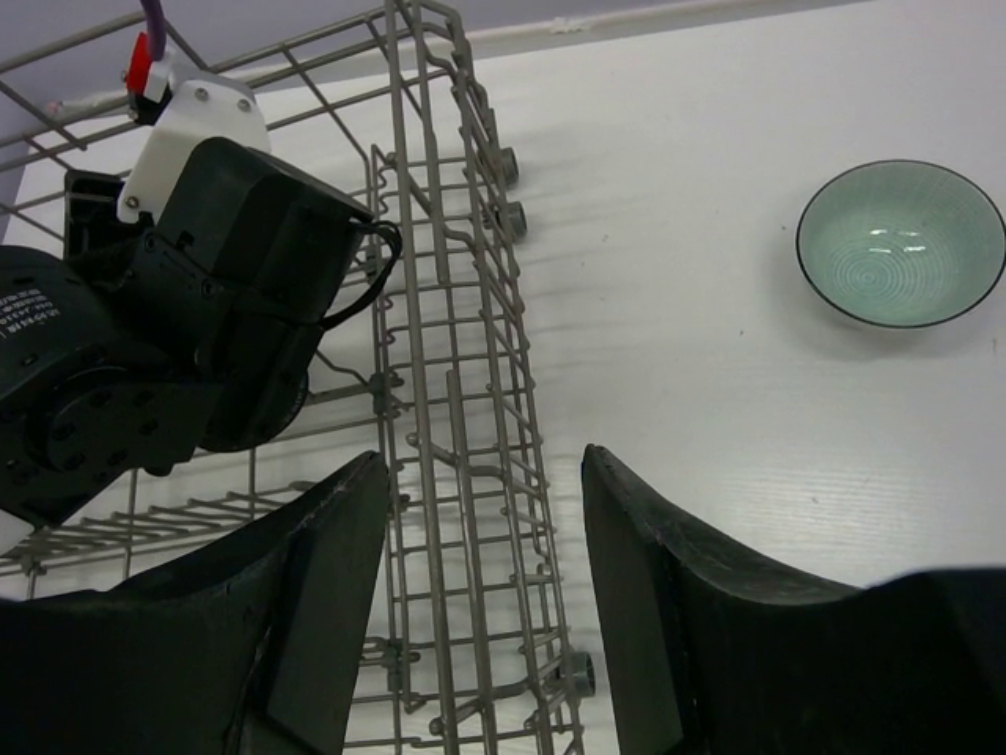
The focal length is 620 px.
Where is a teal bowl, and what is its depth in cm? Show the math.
Pixel: (899, 236)
Edge pixels: (901, 161), (901, 327)
Size in pixels = 327 - 161 = 166 px
Actual size ~ 10.3 cm
Depth = focal length * actual size / size in pixels = 620 * 10.3 / 166 = 38.5 cm
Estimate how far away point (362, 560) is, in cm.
12.0
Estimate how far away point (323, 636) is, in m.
0.10
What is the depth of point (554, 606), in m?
0.41
